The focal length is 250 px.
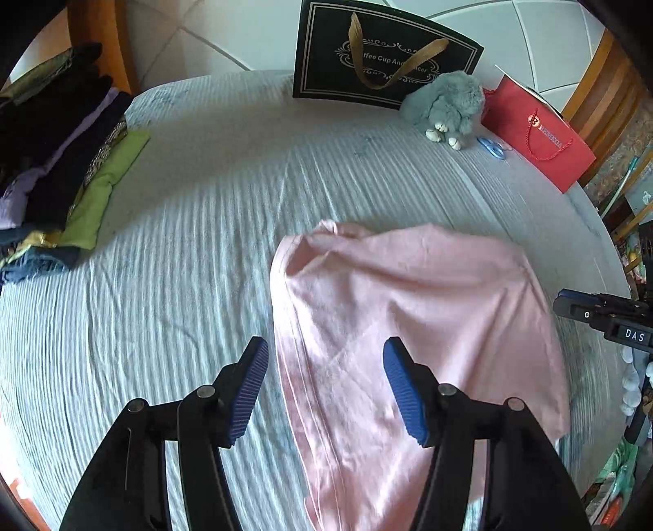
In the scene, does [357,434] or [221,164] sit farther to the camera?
[221,164]

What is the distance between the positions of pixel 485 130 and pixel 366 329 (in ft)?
1.743

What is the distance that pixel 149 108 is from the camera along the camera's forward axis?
0.974 ft

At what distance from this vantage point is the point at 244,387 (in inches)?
3.22

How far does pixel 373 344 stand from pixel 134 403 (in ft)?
0.496

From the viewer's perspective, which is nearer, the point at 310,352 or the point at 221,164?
the point at 310,352

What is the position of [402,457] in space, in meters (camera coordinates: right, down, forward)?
(0.056, 0.127, 0.139)

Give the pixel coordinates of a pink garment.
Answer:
[408, 319]

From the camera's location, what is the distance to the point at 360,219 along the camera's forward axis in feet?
0.783

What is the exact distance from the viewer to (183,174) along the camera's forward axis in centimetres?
23.8

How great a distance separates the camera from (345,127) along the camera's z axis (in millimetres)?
302

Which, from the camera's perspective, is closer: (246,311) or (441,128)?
(246,311)

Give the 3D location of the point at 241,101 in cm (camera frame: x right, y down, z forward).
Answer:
(-12.9, -27.7, 30.9)

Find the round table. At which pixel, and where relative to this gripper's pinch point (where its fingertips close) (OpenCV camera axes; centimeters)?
[203,229], offset (-11.2, -8.0, 8.4)

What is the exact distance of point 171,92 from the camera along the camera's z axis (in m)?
0.321

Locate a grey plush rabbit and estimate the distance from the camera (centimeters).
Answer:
[449,105], 27.5 centimeters

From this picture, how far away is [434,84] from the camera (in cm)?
27.1

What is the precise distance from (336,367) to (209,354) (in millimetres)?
97

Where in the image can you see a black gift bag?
(379,56)

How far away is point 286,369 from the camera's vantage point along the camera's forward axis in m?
0.168

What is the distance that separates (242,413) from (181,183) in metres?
0.255
